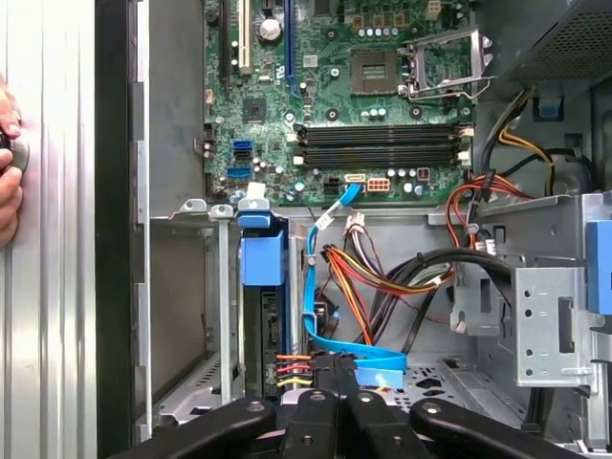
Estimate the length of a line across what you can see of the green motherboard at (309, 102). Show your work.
Actual size ≈ 23.9 cm
Opposite edges: (205, 102), (470, 102)
Size in pixels = 470 − 205 = 265 px
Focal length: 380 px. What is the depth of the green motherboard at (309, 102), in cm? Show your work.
Depth = focal length × actual size ÷ size in pixels = 380 × 23.9 ÷ 265 = 34.3 cm
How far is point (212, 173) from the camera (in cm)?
35.0
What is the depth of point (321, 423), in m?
0.099
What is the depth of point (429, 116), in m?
0.338
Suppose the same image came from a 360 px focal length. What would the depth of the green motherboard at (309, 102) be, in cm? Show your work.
Depth = focal length × actual size ÷ size in pixels = 360 × 23.9 ÷ 265 = 32.5 cm
